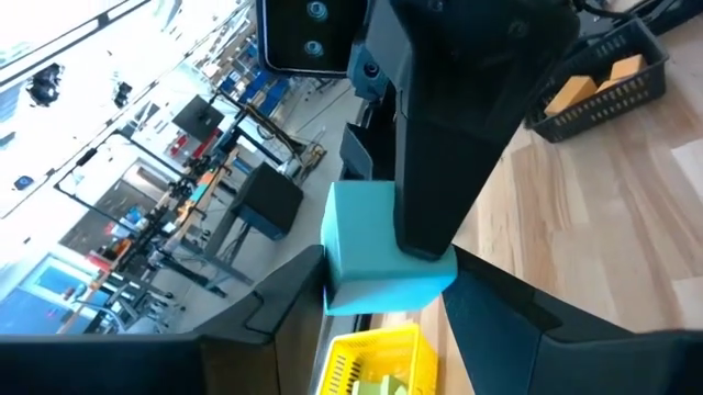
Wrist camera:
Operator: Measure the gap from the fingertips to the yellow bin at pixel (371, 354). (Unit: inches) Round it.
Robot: 17
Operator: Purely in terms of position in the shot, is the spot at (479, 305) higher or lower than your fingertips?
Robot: lower
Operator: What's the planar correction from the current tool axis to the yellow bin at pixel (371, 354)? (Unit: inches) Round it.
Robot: 1 to the right and 12 down
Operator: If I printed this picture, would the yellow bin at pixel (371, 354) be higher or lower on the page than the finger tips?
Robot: lower
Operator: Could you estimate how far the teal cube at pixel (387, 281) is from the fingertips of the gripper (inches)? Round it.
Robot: 1
